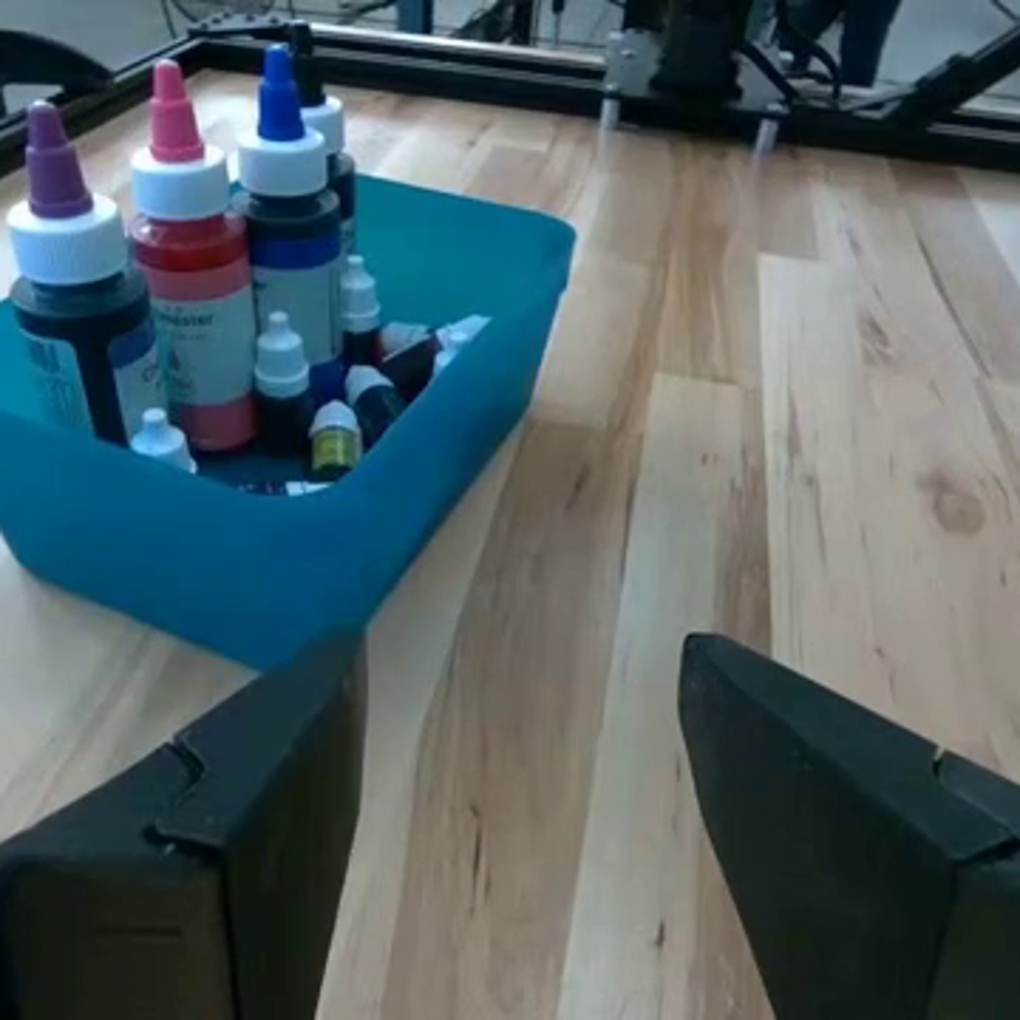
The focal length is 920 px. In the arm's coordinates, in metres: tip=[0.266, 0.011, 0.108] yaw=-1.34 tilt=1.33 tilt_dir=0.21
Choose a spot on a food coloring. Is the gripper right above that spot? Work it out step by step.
Food coloring: at (191, 259)
Going straight down, the gripper lands: below the image
Gap right in the image ≈ -0.088 m
Gap up in the image ≈ 0.182 m
Image right, in the arm's axes = (cos(yaw), sin(yaw)) = (cos(-1.34), sin(-1.34)) = (0.229, -0.973)
Image up, in the arm's axes = (-sin(yaw), cos(yaw)) = (0.973, 0.229)
Move = gap right * image right + gap up * image up = -0.088 * (0.229, -0.973) + 0.182 * (0.973, 0.229) = (0.157, 0.127) m
New position = tip + move = (0.266, 0.011) + (0.157, 0.127) = (0.423, 0.138) m
Distance to move = sqrt(0.157^2 + 0.127^2) = 0.202 m
Lined up (within 0.02 m)? 0.202 >= 0.02, so no
